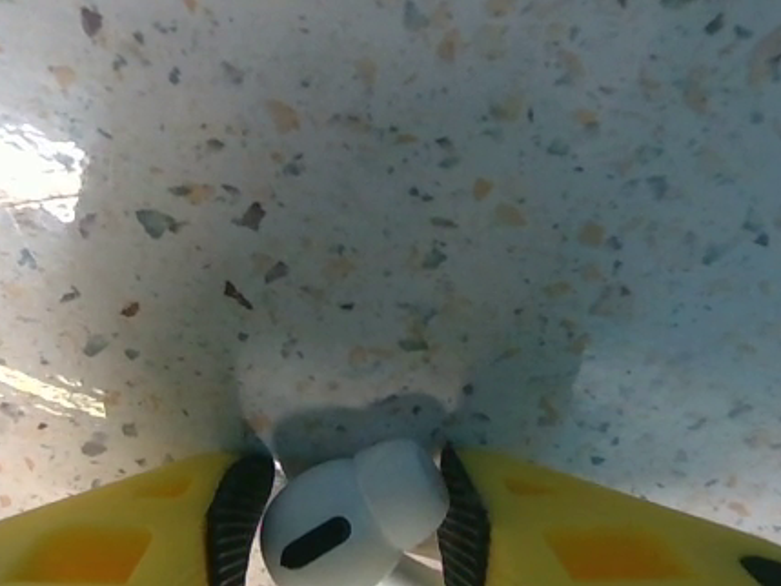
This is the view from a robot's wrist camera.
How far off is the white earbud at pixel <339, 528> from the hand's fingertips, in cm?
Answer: 1.0 cm
